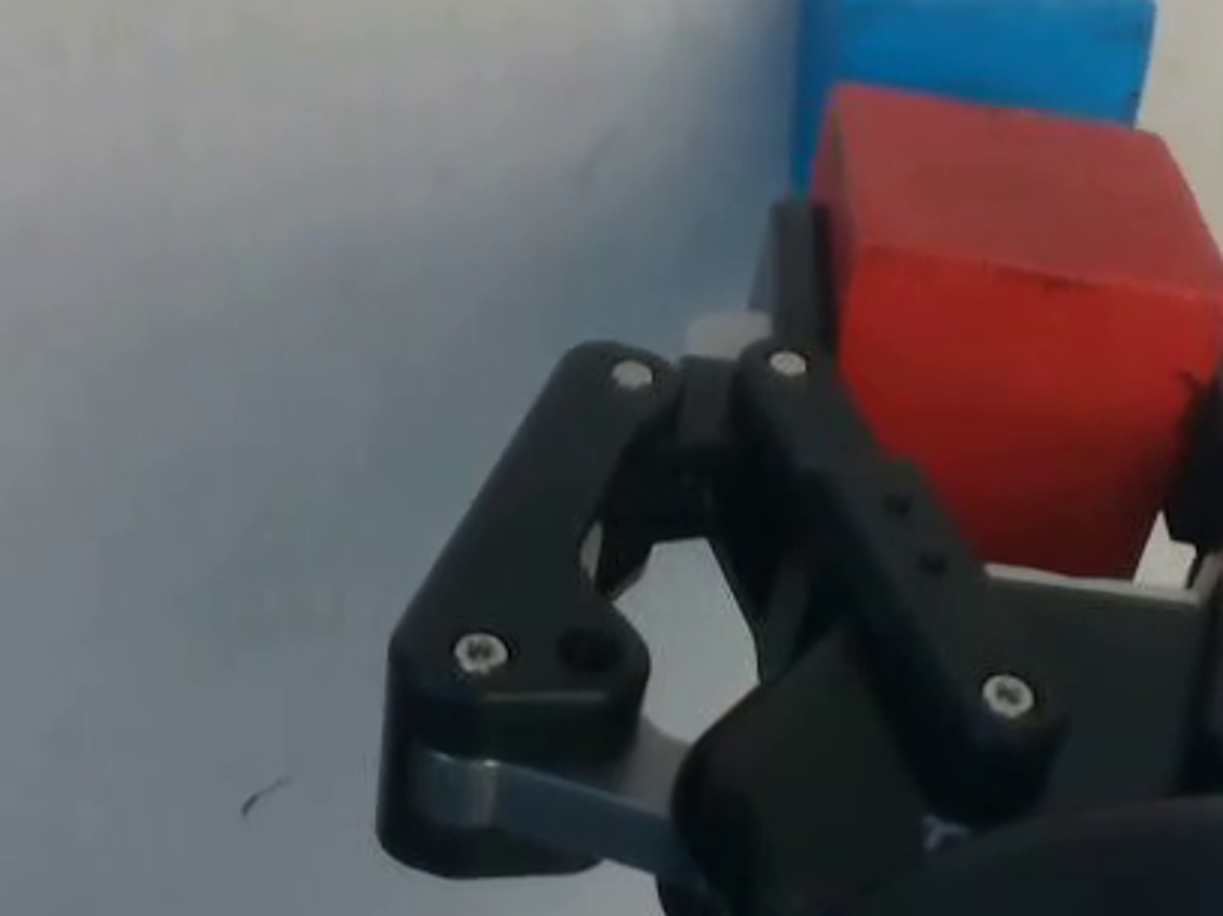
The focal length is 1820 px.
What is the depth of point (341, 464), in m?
0.374
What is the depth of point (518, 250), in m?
0.350
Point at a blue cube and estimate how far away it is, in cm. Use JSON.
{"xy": [972, 22], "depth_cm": 28.2}
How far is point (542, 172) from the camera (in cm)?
34.2
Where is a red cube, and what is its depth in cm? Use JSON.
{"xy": [1020, 358], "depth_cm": 21.1}
